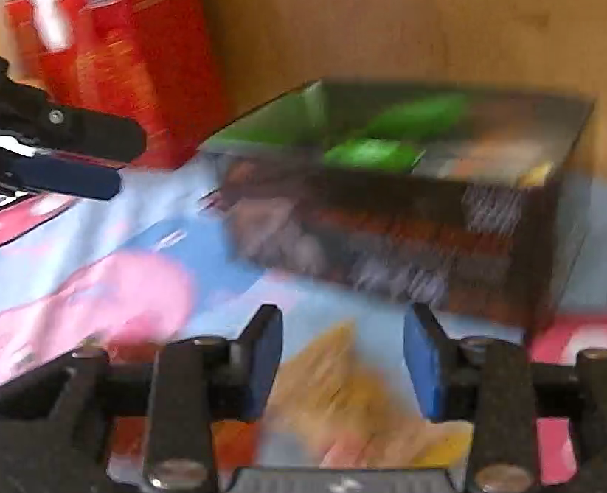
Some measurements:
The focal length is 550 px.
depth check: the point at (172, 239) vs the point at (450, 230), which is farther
The point at (172, 239)
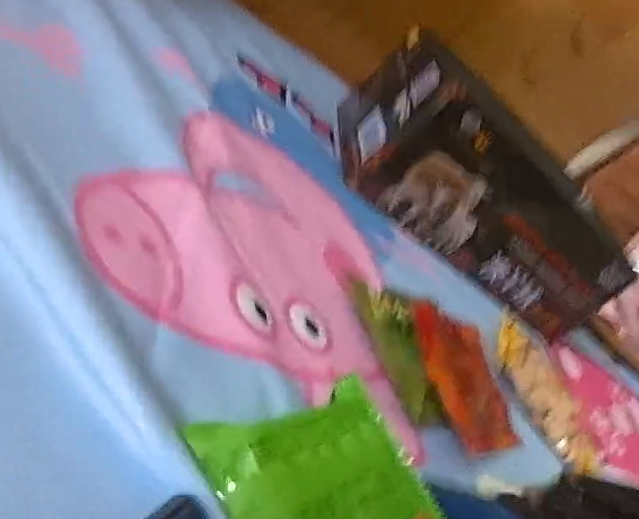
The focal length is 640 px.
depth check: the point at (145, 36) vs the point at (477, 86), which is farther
The point at (477, 86)
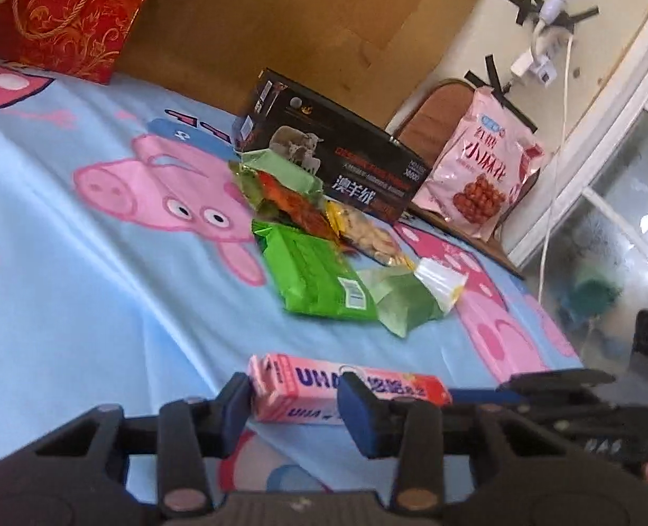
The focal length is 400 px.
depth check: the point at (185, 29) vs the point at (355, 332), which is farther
The point at (185, 29)
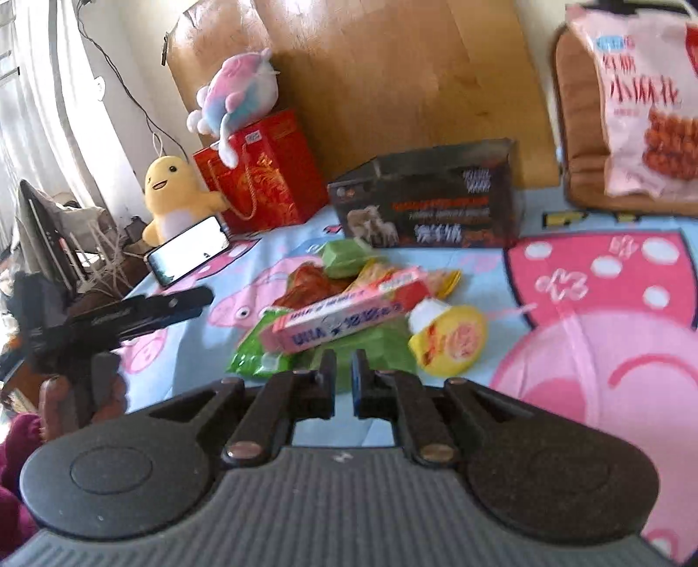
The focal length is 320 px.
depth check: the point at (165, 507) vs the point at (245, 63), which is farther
The point at (245, 63)
